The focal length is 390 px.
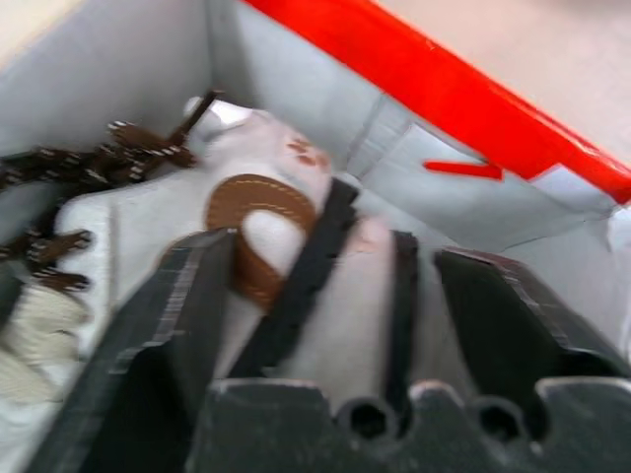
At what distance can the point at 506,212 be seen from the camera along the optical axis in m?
0.128

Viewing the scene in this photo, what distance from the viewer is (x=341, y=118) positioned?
0.133 metres

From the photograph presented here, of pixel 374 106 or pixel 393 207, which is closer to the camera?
pixel 374 106

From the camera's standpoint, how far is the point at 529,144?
10.3cm

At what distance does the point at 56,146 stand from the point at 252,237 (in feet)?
0.186

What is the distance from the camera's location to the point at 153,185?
0.353ft

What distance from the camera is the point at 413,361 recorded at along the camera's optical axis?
0.098 meters

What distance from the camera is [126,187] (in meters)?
0.107

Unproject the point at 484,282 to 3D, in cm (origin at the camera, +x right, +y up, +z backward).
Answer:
(3.5, -1.0, -7.9)

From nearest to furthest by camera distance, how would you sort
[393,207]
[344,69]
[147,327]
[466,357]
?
[147,327] → [466,357] → [344,69] → [393,207]

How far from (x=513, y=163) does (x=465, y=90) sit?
0.087 feet

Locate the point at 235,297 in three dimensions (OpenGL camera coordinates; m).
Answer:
(-0.021, -0.017, -0.104)

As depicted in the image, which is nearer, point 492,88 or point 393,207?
point 492,88

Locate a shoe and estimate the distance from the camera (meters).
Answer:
[297,212], 0.108 meters

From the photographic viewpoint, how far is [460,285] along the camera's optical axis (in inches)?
3.61

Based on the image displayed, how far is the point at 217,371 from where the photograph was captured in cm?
9.3

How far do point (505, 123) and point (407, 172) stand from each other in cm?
4.1

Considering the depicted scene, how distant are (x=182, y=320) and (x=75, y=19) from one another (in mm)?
75
